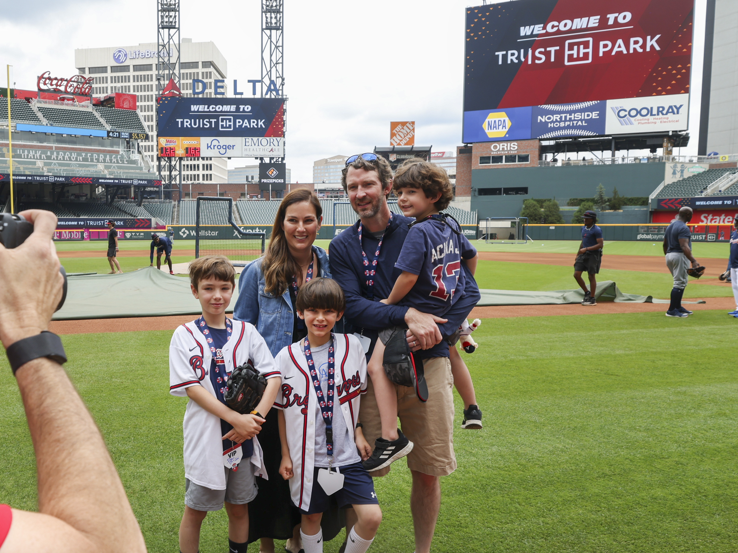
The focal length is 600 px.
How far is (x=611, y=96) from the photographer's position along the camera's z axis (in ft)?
162

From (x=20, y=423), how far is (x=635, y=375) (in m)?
6.73

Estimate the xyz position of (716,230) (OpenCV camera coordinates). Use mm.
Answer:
(20611, -2793, 40102)

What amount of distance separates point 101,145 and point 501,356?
177ft

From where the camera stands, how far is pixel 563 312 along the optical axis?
481 inches

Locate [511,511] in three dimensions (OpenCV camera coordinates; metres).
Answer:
(0.90, 1.54, 4.14)

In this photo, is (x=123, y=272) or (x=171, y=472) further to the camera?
(x=123, y=272)

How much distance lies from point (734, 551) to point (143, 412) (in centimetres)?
457

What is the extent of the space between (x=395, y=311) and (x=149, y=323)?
7.93 metres

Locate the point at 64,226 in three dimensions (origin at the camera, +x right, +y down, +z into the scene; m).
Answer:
(-21.20, -3.47, 39.31)

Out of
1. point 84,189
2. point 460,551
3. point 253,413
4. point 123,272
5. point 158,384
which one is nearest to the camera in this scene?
point 253,413

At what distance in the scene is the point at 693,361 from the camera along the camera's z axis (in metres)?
8.49

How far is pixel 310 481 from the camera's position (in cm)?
301

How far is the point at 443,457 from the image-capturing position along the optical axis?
3.26 m

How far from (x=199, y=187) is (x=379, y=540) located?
7732 centimetres

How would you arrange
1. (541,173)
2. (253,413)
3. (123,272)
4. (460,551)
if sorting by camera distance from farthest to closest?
(541,173) → (123,272) → (460,551) → (253,413)

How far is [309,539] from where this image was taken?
10.0ft

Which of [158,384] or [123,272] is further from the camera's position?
[123,272]

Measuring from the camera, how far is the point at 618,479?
4705mm

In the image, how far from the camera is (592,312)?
1224cm

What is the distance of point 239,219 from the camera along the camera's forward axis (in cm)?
4648

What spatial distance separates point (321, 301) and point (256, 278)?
557 mm

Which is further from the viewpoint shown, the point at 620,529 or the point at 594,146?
the point at 594,146
